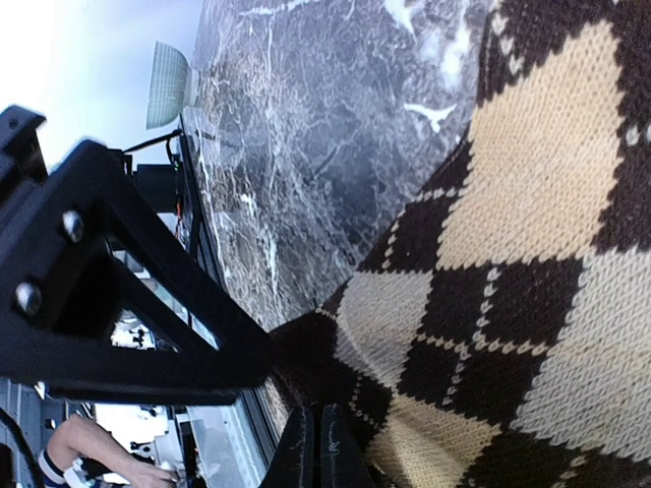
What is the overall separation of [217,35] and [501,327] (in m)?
0.354

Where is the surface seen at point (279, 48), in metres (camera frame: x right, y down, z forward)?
(-0.018, -0.099, 0.156)

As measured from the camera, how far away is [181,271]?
0.087 meters

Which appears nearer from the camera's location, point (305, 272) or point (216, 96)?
point (305, 272)

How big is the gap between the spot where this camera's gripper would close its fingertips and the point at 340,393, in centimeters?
1.1

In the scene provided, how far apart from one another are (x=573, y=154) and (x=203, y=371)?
0.090 metres

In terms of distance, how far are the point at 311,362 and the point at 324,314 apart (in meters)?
0.016

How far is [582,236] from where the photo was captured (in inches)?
1.65

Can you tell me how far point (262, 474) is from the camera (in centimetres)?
20.9

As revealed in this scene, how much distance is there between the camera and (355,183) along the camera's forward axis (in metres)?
0.106

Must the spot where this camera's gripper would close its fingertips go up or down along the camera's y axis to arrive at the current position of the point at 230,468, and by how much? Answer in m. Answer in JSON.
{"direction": "down", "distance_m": 0.174}

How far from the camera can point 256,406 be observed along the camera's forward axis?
210mm

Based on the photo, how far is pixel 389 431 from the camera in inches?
3.09

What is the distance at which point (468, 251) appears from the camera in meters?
0.063

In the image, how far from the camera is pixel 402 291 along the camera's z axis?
8.0 cm

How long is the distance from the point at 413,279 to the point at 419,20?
0.219ft

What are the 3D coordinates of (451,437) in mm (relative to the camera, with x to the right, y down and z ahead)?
(29, 41, 63)

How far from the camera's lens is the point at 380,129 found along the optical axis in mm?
94

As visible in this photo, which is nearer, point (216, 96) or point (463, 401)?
point (463, 401)

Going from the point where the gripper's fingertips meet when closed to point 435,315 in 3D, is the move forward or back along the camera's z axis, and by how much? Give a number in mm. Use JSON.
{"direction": "back", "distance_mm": 23}

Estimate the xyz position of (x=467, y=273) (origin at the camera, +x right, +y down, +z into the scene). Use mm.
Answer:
(29, 6, 63)

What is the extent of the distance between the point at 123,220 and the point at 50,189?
0.021 meters

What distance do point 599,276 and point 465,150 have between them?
0.036 meters

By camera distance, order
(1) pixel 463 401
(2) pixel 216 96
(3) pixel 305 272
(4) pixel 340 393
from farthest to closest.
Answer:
(2) pixel 216 96 > (3) pixel 305 272 > (4) pixel 340 393 > (1) pixel 463 401

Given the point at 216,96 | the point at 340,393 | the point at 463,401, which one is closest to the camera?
the point at 463,401

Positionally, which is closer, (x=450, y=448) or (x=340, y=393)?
(x=450, y=448)

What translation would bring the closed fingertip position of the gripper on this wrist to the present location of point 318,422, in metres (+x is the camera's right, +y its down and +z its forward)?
(0.000, -0.003, -0.006)
